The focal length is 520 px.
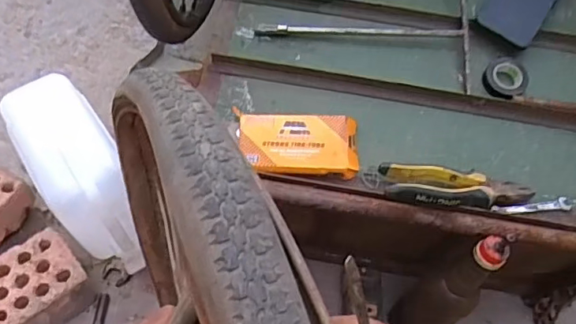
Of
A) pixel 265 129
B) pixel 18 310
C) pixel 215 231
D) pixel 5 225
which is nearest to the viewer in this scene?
pixel 215 231

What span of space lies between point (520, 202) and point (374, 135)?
0.656ft

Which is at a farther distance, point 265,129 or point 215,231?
point 265,129

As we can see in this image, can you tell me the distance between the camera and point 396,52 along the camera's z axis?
0.737m

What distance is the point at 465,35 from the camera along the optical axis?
2.428 ft

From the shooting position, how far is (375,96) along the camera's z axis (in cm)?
72.0

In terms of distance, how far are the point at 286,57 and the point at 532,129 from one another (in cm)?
34.7

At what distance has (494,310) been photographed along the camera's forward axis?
2.868ft

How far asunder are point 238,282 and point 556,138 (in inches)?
22.78

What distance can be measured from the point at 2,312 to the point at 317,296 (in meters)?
0.601

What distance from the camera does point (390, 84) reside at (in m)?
0.727

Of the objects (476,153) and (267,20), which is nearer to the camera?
(476,153)

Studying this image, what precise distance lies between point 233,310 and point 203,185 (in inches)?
2.90

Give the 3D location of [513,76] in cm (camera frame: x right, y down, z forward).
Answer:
(31.4, -11.9, 72.8)

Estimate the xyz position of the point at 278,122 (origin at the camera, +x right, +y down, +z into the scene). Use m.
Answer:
(-0.012, -0.050, 0.664)

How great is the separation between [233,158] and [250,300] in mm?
90

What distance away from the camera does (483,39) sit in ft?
2.451

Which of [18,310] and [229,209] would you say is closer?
[229,209]

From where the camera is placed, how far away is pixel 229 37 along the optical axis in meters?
0.745

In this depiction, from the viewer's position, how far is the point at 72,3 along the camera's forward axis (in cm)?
126.9

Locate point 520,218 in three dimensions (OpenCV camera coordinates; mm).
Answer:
(288, 70, 647)

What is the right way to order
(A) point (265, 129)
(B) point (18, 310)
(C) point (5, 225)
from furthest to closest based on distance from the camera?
(C) point (5, 225) > (B) point (18, 310) > (A) point (265, 129)

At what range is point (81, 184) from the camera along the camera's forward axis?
71.1cm
